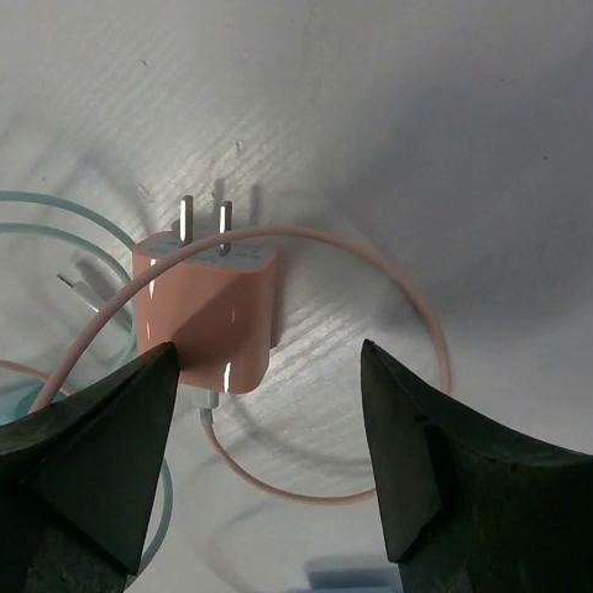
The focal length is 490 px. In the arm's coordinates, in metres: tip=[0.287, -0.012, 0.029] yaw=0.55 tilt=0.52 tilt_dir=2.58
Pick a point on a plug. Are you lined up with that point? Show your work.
Plug: at (209, 305)
Going straight down, the gripper lands at: (272, 345)
Offset right in the image ≈ -0.016 m
Offset up in the image ≈ 0.017 m
Image right, in the arm's axes = (cos(yaw), sin(yaw)) = (cos(0.55), sin(0.55)) = (0.853, 0.523)
Image up, in the arm's axes = (-sin(yaw), cos(yaw)) = (-0.523, 0.853)
Move = offset right · image right + offset up · image up = -0.016 · (0.853, 0.523) + 0.017 · (-0.523, 0.853) = (-0.023, 0.006) m
New position = tip + move = (0.287, -0.012) + (-0.023, 0.006) = (0.264, -0.006) m
Length of the move = √((-0.023)² + 0.006²) = 0.024 m
Lined up (within 0.02 m)? 0.024 ≥ 0.02, so no
